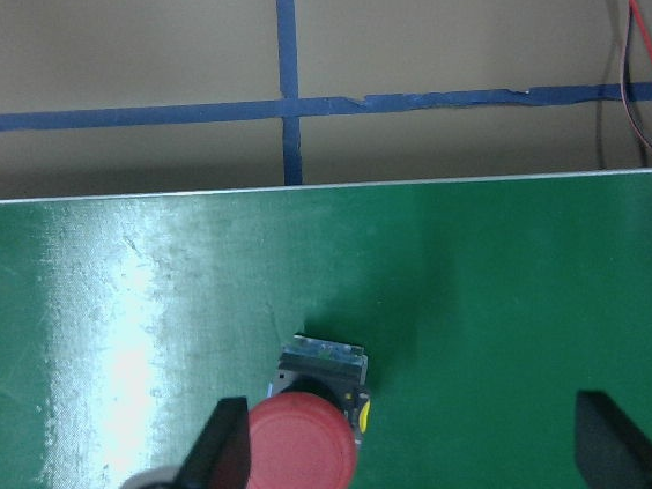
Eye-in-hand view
how much do i slide the jaws over and up or down so they're lined up on the red button at pixel column 303, row 447
left by 1.4 inches and down by 1.3 inches
Advance the TCP 3 inches along its approach direction: would it remain short of the red button at pixel column 303, row 447? (yes/no)
no
